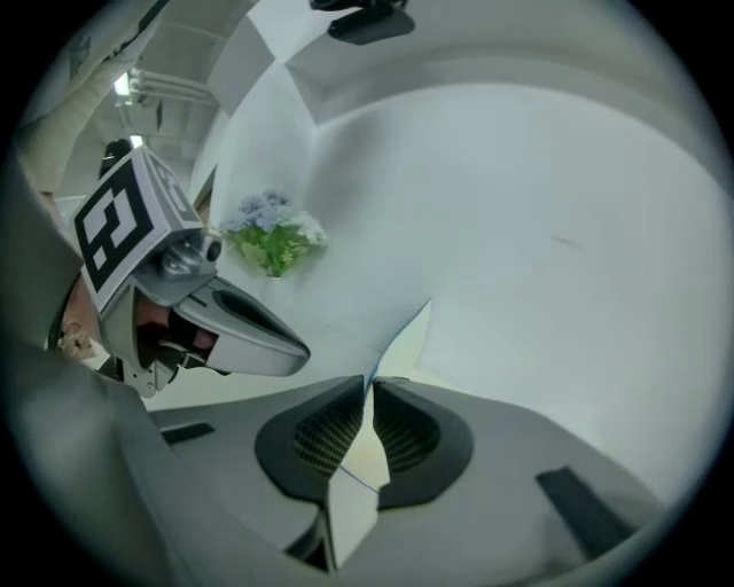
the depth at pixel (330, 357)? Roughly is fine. 325 millimetres
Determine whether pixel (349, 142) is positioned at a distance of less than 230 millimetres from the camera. nope
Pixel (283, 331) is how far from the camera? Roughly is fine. 135 millimetres
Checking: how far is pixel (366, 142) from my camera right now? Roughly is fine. 300 millimetres
